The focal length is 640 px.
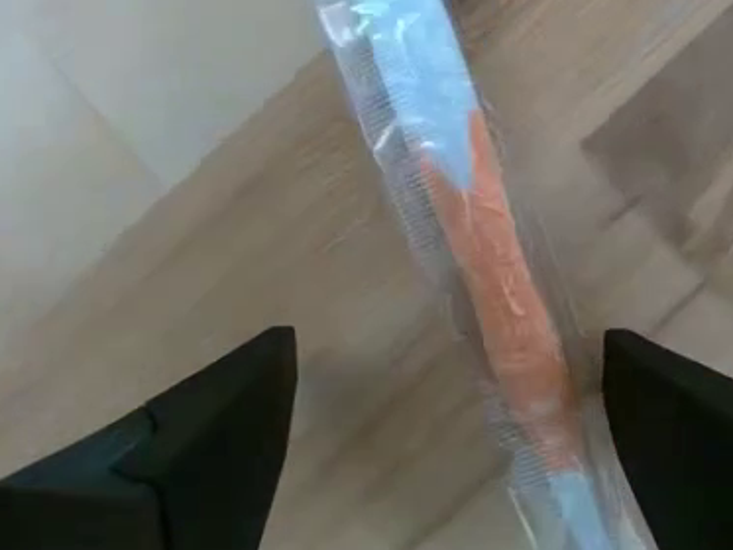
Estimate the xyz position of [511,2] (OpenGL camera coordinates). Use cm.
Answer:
(2.3, 4.3, -9.9)

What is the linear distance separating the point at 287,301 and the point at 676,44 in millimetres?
74

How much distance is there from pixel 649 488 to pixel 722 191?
0.05 m

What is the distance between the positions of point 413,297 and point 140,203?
0.05 meters

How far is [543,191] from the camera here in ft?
0.33

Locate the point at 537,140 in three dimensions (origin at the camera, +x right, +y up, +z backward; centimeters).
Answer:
(2.7, 2.1, -10.0)

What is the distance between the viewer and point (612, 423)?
0.330ft

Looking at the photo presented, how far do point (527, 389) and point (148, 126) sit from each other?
7.5 cm

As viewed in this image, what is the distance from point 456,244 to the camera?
101mm

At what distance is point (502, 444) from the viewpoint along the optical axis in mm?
102

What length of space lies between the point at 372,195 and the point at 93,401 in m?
0.06

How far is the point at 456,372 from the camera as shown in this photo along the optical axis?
0.337ft

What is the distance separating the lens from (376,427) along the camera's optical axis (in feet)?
0.34

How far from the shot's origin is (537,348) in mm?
101

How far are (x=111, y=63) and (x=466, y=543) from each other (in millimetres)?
98

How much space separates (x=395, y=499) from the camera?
105 millimetres

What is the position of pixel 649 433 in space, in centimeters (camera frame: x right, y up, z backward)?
(3.9, -2.2, -8.9)

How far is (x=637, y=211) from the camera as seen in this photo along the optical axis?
3.87 inches
